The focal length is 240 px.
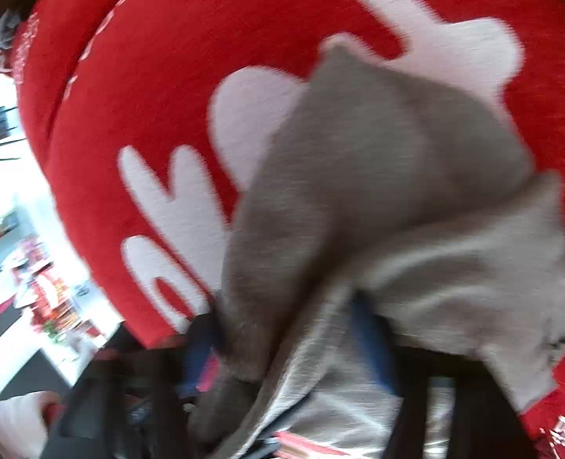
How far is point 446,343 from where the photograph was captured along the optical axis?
10.1cm

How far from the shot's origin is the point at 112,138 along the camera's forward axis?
126 millimetres

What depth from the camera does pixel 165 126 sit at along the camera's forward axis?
0.373 ft

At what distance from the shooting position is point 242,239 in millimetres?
107

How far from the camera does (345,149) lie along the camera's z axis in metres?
0.092

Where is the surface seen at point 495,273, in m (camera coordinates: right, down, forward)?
(0.107, 0.022, 0.084)

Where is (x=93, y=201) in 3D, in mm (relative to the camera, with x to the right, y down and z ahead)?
(-159, -24, 155)

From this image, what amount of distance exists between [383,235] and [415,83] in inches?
2.71

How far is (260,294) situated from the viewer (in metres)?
0.105

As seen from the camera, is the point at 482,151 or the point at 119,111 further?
the point at 119,111

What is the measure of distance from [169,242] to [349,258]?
10.9cm

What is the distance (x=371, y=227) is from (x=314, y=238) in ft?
0.082

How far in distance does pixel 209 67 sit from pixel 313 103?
56mm

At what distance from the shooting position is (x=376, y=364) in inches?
2.81

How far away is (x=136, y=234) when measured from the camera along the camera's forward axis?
151 mm

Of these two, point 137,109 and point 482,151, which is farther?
point 137,109

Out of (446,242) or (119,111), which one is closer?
(446,242)

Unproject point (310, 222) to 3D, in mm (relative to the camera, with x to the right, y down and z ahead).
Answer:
(12, -3, 100)

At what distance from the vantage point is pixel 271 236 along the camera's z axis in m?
0.104

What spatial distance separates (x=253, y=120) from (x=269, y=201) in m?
0.038
